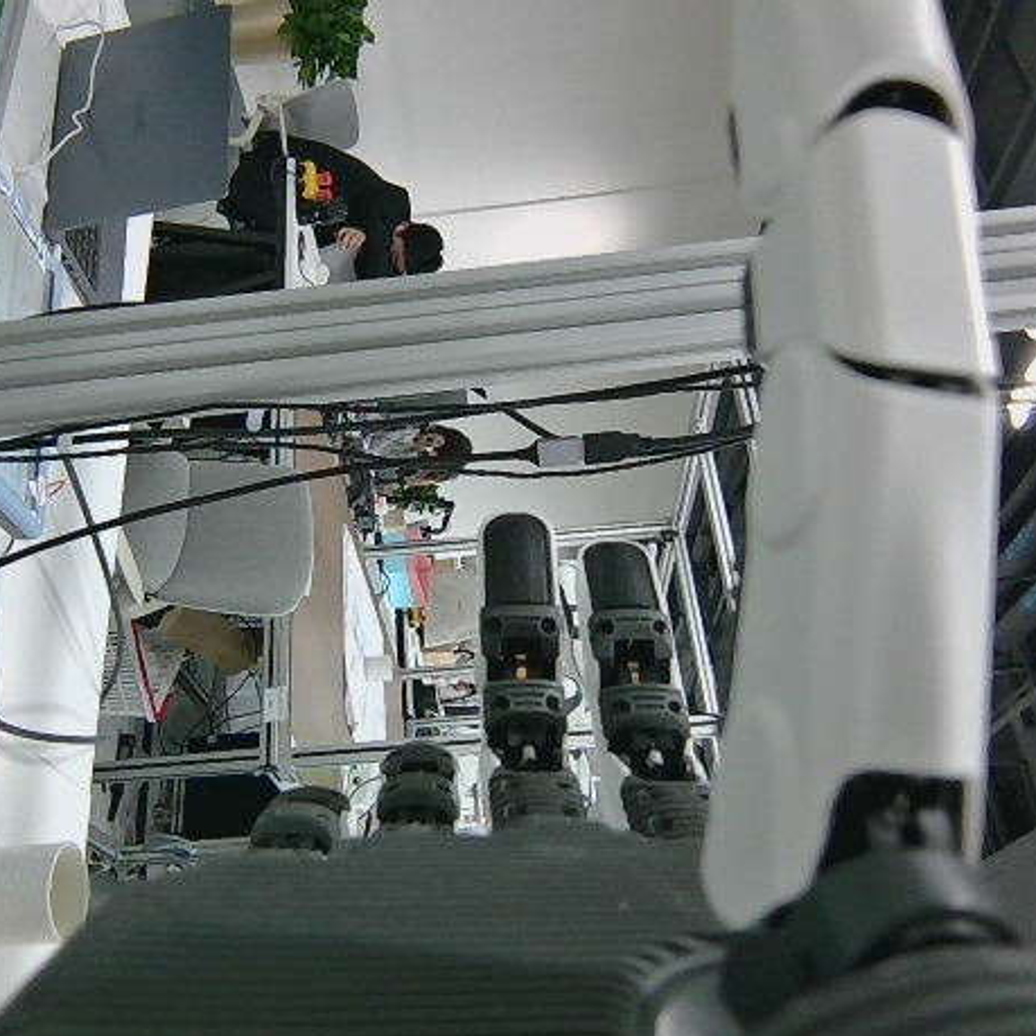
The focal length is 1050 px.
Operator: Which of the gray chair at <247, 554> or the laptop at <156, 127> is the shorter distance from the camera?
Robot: The laptop is closer.
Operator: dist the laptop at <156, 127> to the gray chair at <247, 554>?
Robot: The distance is about 851 millimetres.
